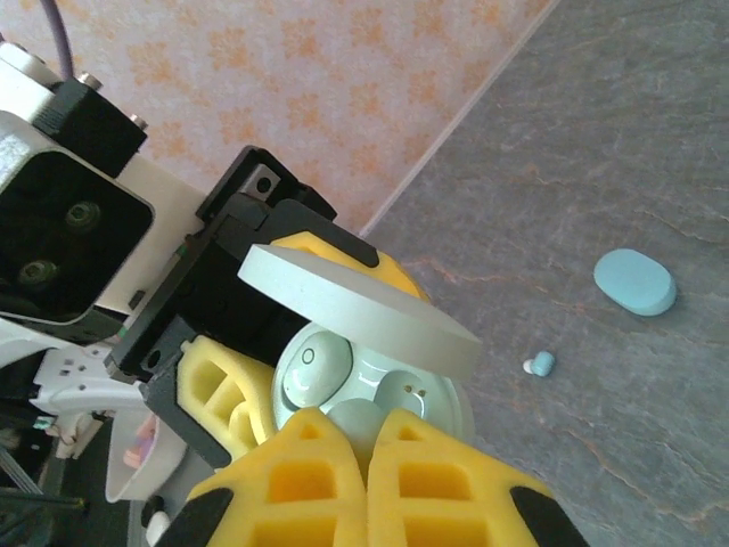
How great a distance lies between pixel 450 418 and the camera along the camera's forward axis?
3.77 inches

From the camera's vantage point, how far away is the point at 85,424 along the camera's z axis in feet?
3.735

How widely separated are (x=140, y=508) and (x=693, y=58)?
103.0 centimetres

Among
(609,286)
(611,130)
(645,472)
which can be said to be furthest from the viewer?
(611,130)

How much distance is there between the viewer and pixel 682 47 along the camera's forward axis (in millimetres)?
426

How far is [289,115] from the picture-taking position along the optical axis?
63.0cm

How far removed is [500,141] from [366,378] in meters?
0.511

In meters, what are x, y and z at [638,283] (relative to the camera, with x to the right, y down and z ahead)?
(0.206, 0.010, 0.337)

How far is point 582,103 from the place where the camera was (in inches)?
19.11

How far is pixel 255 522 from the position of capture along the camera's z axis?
0.057 metres

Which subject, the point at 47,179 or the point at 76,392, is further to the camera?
the point at 76,392

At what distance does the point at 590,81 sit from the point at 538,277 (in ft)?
0.781

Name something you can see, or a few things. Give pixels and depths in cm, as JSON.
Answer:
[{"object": "tiny light blue earbud", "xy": [538, 365], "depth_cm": 37.9}, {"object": "closed light blue oval case", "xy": [635, 282], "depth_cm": 34.0}]

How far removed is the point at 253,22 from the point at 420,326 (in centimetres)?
59.4

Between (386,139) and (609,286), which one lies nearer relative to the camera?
(609,286)

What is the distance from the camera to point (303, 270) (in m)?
0.085

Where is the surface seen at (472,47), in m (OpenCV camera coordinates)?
(0.157, -0.339, 0.674)

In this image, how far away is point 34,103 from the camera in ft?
0.371
